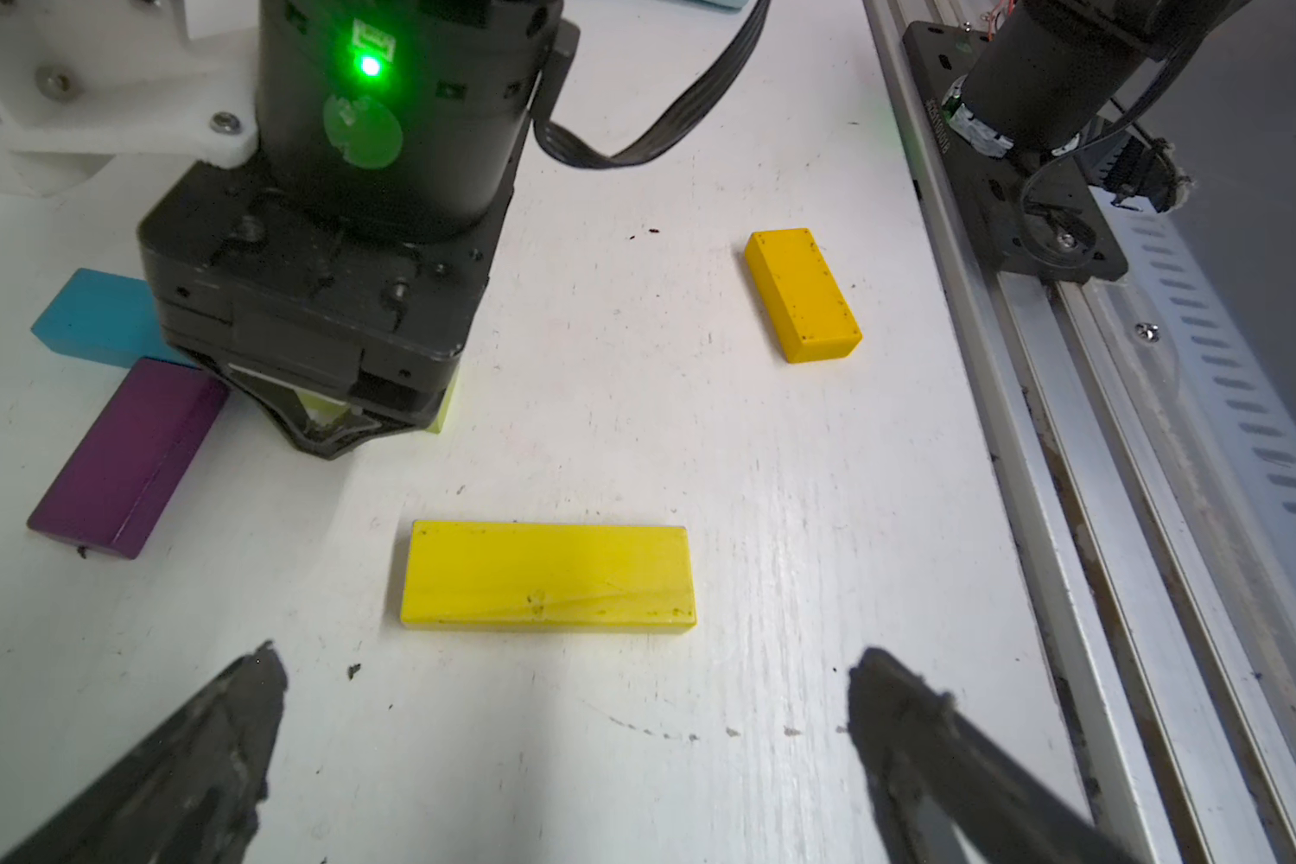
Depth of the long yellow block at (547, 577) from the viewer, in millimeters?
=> 182 millimeters or so.
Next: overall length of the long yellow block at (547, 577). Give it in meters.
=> Looks like 0.09 meters.
